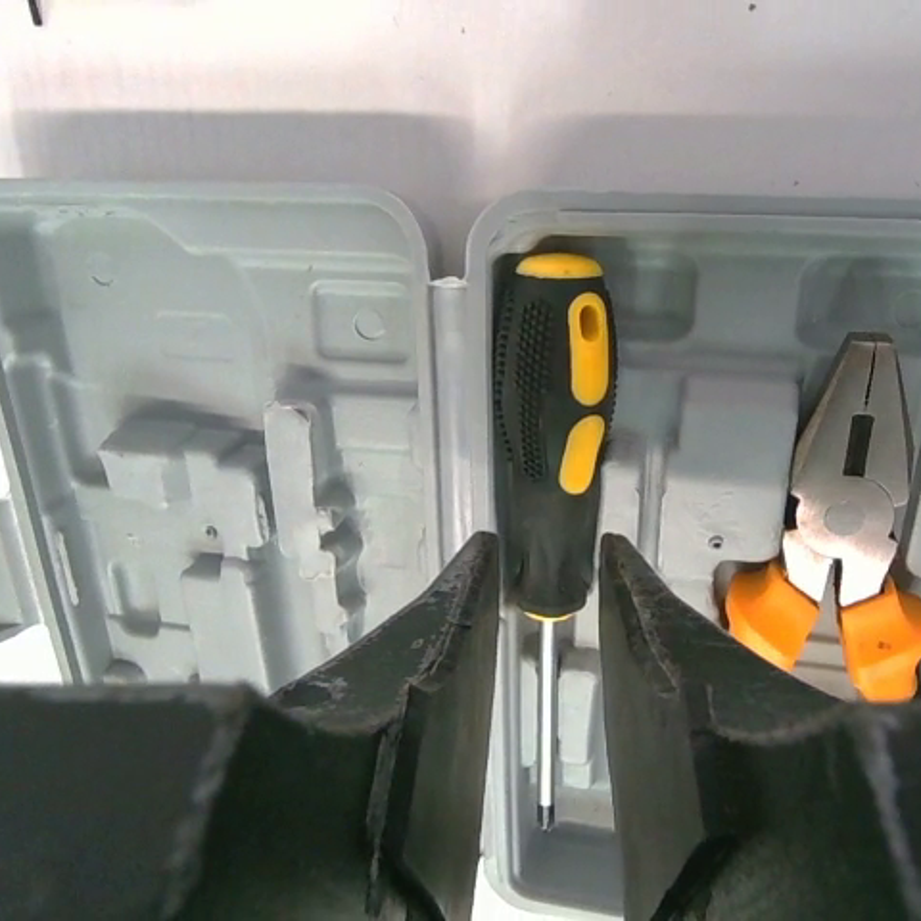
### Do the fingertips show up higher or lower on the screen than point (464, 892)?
higher

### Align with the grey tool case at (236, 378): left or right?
left

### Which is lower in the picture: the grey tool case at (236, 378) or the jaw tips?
the jaw tips

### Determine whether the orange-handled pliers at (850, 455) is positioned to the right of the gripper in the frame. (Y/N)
Y

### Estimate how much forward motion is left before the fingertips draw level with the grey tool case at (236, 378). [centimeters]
5.9 centimeters

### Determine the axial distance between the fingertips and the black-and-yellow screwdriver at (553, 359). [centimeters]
3.1 centimeters

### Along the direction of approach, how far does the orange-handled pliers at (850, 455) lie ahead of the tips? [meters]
0.020 meters

